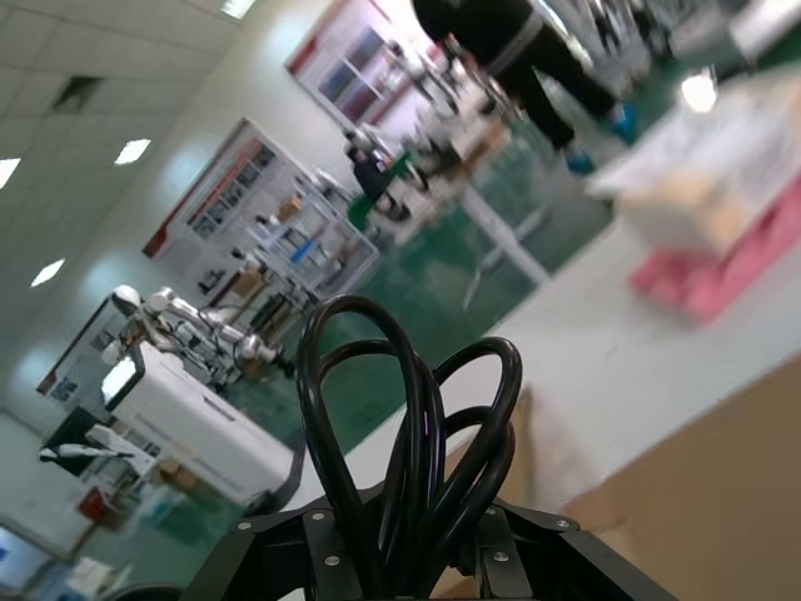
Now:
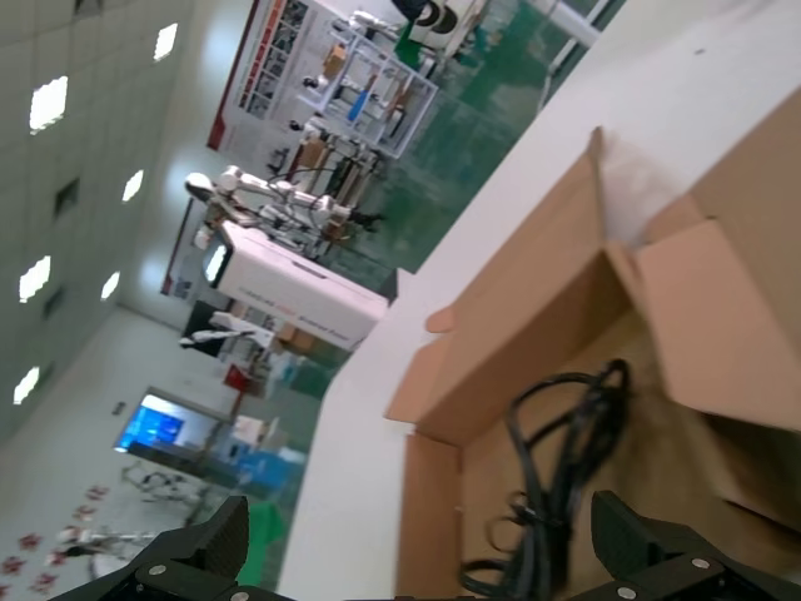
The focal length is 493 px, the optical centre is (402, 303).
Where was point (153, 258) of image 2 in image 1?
[42, 351]
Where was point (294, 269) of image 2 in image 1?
[203, 407]
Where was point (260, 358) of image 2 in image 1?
[131, 486]
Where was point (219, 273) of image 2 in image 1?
[119, 395]
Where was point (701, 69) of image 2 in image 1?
[615, 368]
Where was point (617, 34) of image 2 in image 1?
[549, 302]
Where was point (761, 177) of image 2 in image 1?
[661, 497]
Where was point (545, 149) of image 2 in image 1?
[480, 381]
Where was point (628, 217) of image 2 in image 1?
[552, 485]
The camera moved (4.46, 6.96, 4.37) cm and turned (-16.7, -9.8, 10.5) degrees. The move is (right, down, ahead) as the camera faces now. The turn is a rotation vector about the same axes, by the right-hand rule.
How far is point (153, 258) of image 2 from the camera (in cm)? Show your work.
In image 1: (42, 351)
Lens distortion: small
With the camera's turn undone = (42, 351) rotated by (16.7, 9.8, -10.5) degrees = (159, 261)
Disparity in x = 159 - 153 = 6 px, too small to triangulate
Estimated depth ≈ 713.9 cm
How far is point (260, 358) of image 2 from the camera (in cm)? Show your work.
In image 1: (131, 486)
Lens distortion: small
With the camera's turn undone = (131, 486) rotated by (16.7, 9.8, -10.5) degrees = (266, 361)
Disparity in x = 266 - 260 = 6 px, too small to triangulate
Estimated depth ≈ 666.6 cm
